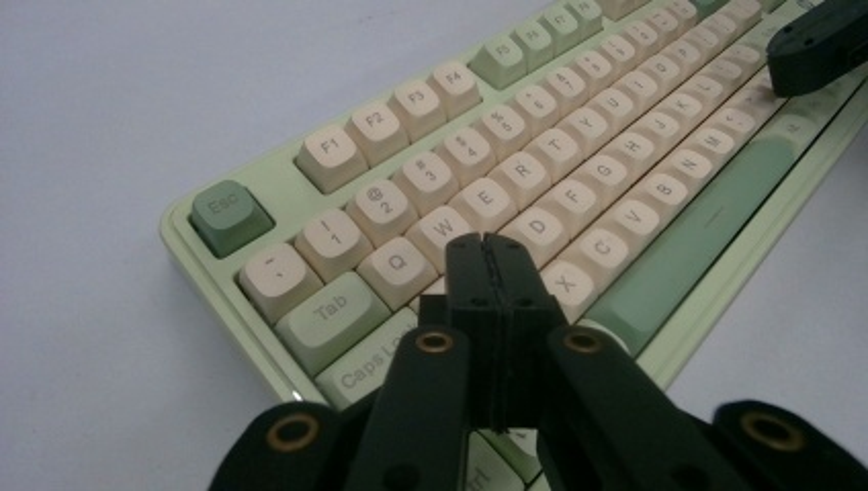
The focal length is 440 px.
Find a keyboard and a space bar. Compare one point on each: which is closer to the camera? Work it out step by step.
Keyboard: pixel (598, 138), depth ≈ 16.5 cm
Space bar: pixel (631, 309), depth ≈ 12.9 cm
Depths: 12.9 < 16.5
Closer to the camera: space bar
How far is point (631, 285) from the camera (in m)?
0.133
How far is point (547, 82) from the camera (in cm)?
17.4
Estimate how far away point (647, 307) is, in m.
0.130
